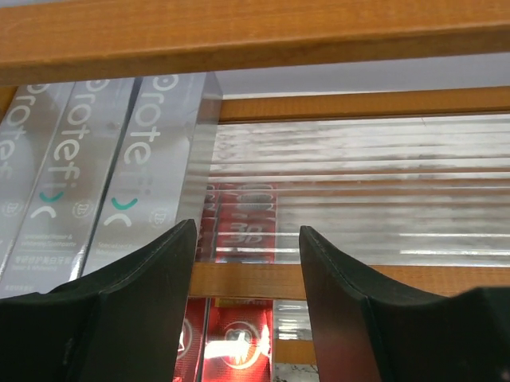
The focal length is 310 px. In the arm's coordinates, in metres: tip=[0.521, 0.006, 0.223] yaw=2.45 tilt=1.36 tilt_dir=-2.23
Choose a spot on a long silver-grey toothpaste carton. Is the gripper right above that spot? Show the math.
Long silver-grey toothpaste carton: at (46, 256)
Spot straight below the gripper: (254, 258)
Gap right in the image ~ -0.104 m
Gap up in the image ~ -0.007 m
Image right, in the arm's axes = (cos(yaw), sin(yaw)) = (cos(2.45), sin(2.45)) = (-0.770, 0.638)
Image up, in the arm's axes = (-sin(yaw), cos(yaw)) = (-0.638, -0.770)
Move = gap right * image right + gap up * image up = -0.104 * (-0.770, 0.638) + (-0.007) * (-0.638, -0.770) = (0.085, -0.061) m
Target = tip + move = (0.521, 0.006) + (0.085, -0.061) = (0.606, -0.055) m
Distance to move = sqrt(0.085**2 + (-0.061)**2) = 0.105 m
Lined up (within 0.02 m)? 0.105 >= 0.02, so no
